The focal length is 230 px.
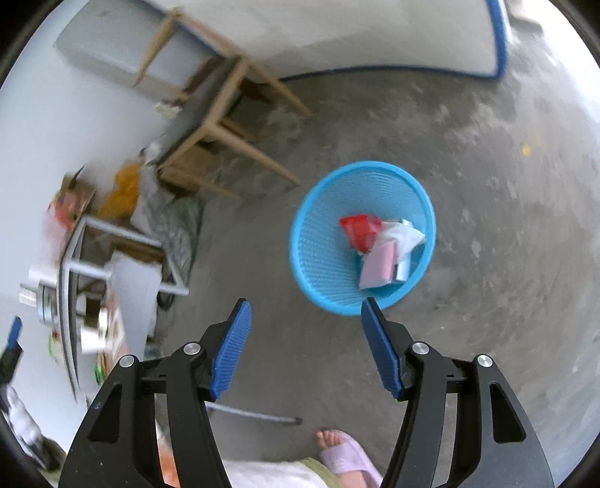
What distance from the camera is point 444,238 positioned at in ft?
1.527

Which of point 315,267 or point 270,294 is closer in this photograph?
point 315,267

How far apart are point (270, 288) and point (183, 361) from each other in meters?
0.701

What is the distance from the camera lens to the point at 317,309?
0.634m

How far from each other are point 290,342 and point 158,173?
1228 mm

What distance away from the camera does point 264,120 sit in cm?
110.0

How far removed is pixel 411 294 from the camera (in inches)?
19.21

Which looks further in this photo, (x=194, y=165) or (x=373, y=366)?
(x=194, y=165)

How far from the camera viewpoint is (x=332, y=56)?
2.431 ft

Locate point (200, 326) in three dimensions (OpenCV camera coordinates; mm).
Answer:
(-517, 385, 980)

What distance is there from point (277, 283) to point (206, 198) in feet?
2.725

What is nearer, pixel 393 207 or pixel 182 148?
pixel 393 207

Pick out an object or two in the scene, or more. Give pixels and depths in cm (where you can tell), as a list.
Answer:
- pink bubble wrap (379, 268)
- basket (323, 248): 45.5 cm
- wooden chair (221, 120)
- red wrapper (359, 230): 46.6 cm
- lilac slipper (347, 456)

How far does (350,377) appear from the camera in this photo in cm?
51.9

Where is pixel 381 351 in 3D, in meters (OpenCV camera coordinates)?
(0.030, 0.042, 0.082)

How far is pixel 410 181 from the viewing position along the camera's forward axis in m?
0.321

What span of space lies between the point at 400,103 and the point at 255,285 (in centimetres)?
81.6

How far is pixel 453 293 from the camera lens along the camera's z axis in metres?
0.426
